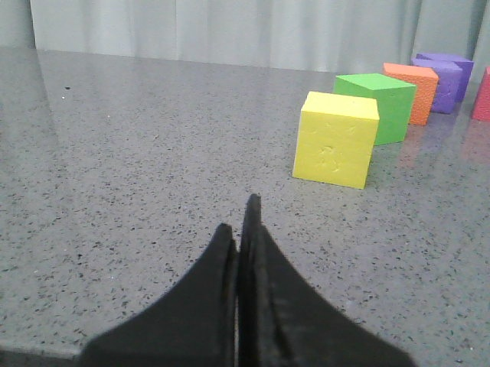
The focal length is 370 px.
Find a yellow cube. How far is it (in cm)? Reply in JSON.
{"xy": [338, 130], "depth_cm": 29.6}
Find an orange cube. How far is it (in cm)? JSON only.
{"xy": [424, 78], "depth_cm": 44.0}
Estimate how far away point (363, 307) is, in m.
0.197
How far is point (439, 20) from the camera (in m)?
0.656
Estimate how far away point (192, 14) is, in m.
0.704
